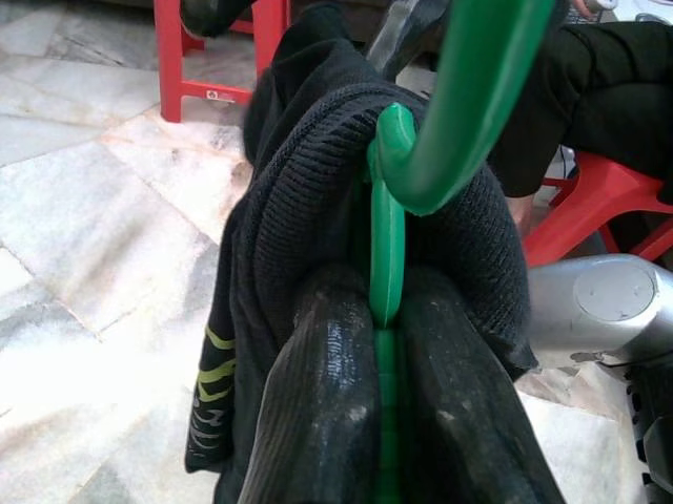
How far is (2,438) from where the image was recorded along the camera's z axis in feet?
2.38

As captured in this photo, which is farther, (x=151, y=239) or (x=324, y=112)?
(x=151, y=239)

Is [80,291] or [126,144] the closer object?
[80,291]

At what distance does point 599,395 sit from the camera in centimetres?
98.5

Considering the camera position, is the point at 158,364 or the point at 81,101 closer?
the point at 158,364

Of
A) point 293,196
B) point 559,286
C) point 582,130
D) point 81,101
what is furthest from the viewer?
point 81,101

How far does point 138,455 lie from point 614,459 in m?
0.96

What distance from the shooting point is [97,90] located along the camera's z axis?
1.17 m

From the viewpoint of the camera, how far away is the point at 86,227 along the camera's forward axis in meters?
0.96

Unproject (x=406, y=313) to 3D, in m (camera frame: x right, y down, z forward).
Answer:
(0.011, 0.011, 0.074)

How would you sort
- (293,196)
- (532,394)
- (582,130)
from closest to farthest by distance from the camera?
(293,196) → (582,130) → (532,394)

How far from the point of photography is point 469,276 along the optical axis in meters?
0.09

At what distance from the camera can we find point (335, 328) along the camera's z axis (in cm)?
6.5

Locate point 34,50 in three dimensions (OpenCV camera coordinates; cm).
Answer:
(-87.6, -57.7, 120.9)

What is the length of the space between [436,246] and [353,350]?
3.3cm

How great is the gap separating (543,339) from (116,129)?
116.3 cm

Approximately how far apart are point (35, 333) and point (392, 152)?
0.98 metres

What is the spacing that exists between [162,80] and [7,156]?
16.13 inches

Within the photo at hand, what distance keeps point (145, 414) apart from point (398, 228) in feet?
2.83

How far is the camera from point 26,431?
73.8cm

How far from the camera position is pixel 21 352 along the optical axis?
801mm

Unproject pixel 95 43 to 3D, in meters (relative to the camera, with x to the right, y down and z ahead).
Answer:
(-0.738, -0.629, 1.269)

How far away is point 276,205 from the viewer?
0.09 m
